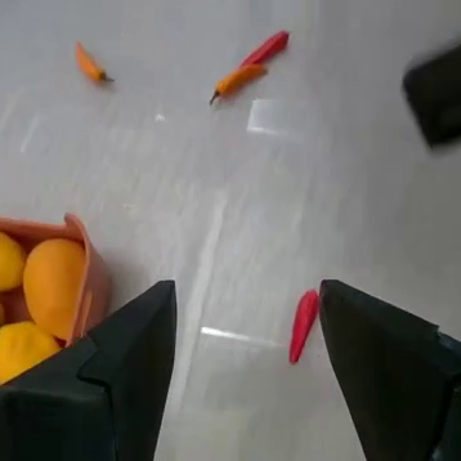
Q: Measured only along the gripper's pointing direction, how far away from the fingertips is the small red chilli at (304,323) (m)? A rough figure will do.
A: About 0.17 metres along the axis.
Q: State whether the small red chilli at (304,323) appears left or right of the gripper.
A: I'd say right.
